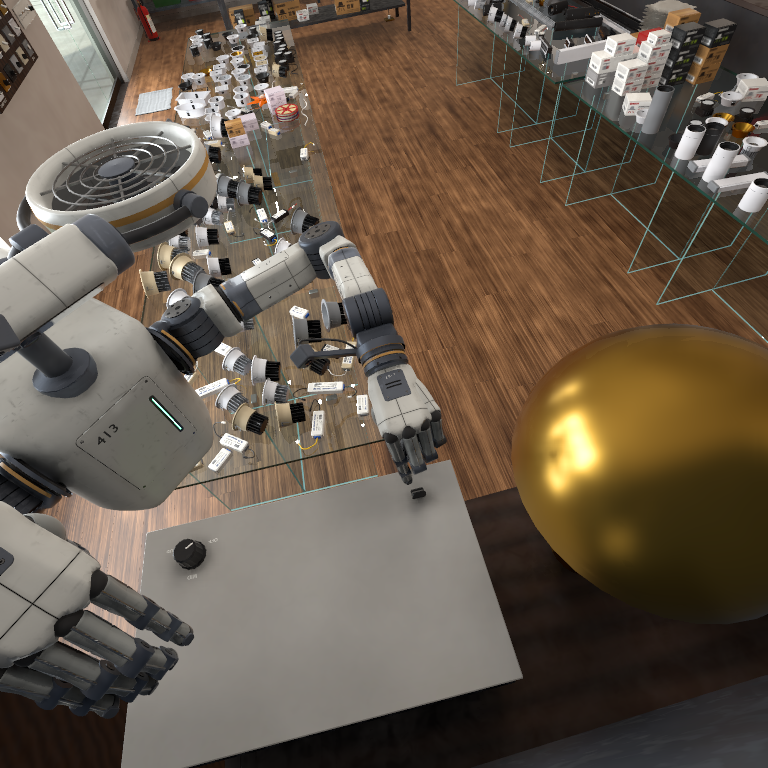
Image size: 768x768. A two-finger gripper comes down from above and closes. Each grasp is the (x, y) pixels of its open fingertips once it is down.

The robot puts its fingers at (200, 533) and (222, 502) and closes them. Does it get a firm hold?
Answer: No

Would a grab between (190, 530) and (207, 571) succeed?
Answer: Yes

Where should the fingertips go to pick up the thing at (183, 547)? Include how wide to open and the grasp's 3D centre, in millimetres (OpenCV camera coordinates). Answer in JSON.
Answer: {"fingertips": [[179, 575], [206, 536]], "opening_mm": 54, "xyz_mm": [-251, 225, 576]}

